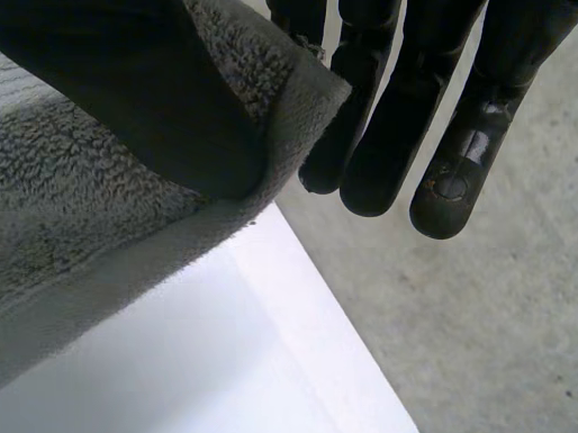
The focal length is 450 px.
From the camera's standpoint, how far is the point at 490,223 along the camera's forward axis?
556 millimetres

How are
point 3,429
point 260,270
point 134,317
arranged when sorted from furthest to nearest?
point 260,270, point 134,317, point 3,429

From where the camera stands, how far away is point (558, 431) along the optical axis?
0.538 m

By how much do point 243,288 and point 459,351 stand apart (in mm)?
324

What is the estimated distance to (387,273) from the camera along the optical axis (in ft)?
2.065

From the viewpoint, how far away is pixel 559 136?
51.0 cm

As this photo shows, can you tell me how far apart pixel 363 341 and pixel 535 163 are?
0.339 metres

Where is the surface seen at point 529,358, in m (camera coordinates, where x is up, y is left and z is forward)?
(-0.181, -0.307, 0.548)

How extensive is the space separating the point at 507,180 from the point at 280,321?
32.9 cm

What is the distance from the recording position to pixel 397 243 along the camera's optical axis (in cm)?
61.8

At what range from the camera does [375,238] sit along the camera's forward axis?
2.081 feet

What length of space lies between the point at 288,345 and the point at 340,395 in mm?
87

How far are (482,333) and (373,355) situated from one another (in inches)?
6.29

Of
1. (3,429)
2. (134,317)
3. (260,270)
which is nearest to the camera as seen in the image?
(3,429)

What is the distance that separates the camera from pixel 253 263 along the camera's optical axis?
51.1 centimetres

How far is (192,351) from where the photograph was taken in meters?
0.371

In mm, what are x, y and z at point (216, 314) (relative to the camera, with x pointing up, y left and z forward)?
(-92, 68, 418)

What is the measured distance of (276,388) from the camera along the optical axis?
0.422 meters

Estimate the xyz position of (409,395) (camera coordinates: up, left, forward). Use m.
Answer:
(-0.258, -0.174, 0.625)

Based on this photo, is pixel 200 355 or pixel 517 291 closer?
pixel 200 355

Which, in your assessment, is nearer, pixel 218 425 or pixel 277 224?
pixel 218 425

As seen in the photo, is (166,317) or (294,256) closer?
(166,317)

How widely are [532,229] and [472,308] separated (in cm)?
12.7
